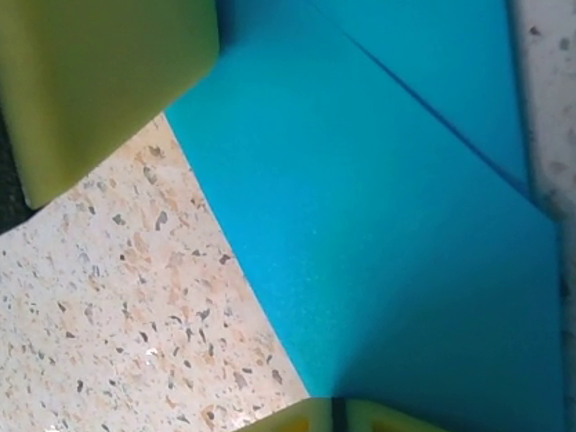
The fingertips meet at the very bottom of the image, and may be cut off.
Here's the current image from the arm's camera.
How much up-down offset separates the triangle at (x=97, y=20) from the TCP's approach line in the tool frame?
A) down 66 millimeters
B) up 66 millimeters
B
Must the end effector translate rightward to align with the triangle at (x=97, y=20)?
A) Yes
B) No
B
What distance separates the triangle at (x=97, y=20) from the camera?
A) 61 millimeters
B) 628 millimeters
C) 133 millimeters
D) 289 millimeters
A
